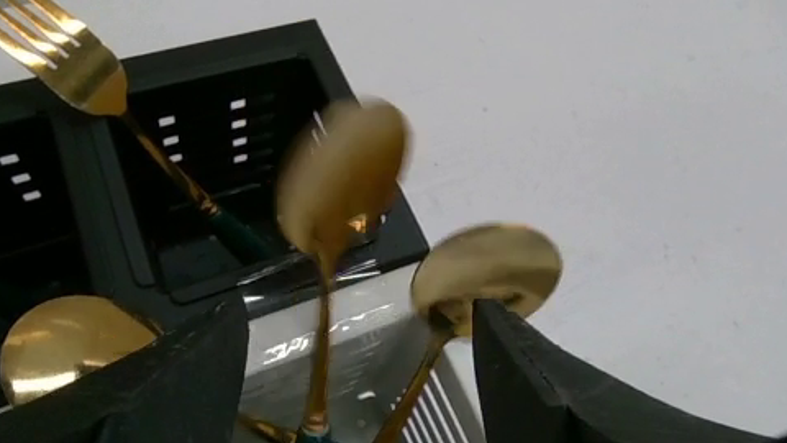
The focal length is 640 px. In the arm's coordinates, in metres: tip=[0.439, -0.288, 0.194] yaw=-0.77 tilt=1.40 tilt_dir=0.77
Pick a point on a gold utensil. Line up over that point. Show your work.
Gold utensil: pixel (45, 36)
Going straight down, the gripper lands at: (334, 371)
Error right in the picture ≈ -0.096 m
Error up in the picture ≈ 0.095 m
Picture right, in the arm's axes = (cos(yaw), sin(yaw)) = (cos(-0.77), sin(-0.77)) = (0.718, -0.696)
Picture up, in the arm's axes = (-sin(yaw), cos(yaw)) = (0.696, 0.718)
Move = error right * picture right + error up * picture up = -0.096 * (0.718, -0.696) + 0.095 * (0.696, 0.718) = (-0.003, 0.135) m
Goal = tip + move = (0.439, -0.288) + (-0.003, 0.135) = (0.436, -0.153) m
Distance to move = sqrt((-0.003)^2 + 0.135^2) = 0.135 m
Lined up before moving (within 0.02 m)? 0.135 >= 0.02, so no
